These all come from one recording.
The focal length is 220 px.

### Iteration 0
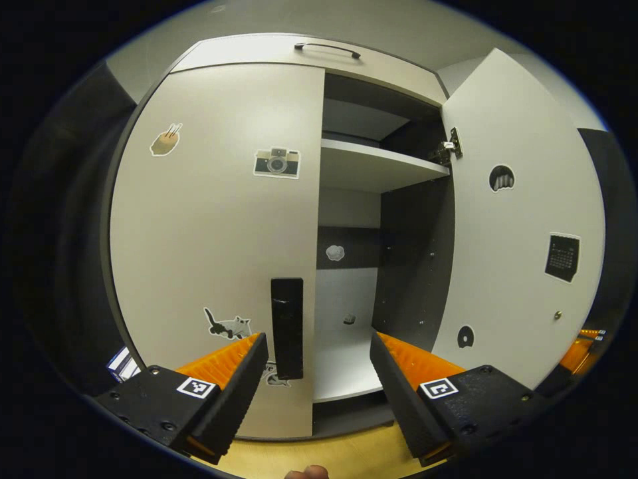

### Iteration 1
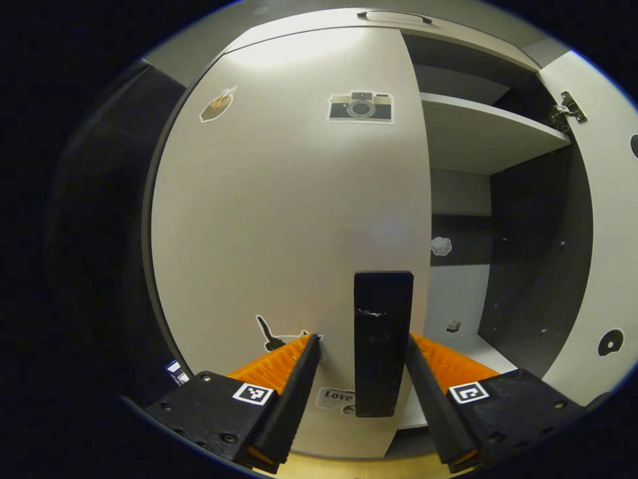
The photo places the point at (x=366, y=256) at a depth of 13.3cm.
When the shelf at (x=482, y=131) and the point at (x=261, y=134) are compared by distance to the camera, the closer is the point at (x=261, y=134).
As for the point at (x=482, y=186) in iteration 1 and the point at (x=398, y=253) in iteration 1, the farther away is the point at (x=482, y=186) in iteration 1.
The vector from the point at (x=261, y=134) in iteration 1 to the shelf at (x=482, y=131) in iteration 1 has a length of 24.5cm.
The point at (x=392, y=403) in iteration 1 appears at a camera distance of 10.4cm.
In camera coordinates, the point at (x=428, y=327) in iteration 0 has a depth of 32.0cm.
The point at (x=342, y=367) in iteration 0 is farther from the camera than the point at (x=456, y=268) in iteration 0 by 4.5cm.
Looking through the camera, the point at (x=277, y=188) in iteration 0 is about 21.1cm away.
